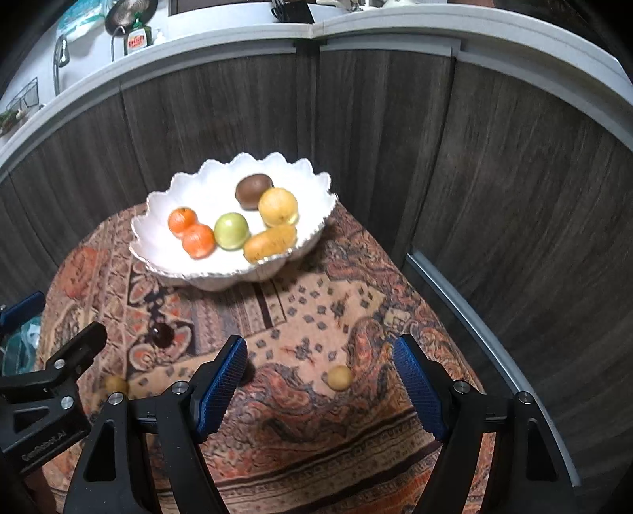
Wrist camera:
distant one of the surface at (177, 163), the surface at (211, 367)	The surface at (177, 163).
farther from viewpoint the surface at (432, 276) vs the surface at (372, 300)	The surface at (432, 276).
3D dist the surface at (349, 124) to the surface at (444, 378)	465 millimeters.
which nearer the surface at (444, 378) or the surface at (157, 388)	The surface at (444, 378).
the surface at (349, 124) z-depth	409 millimeters.
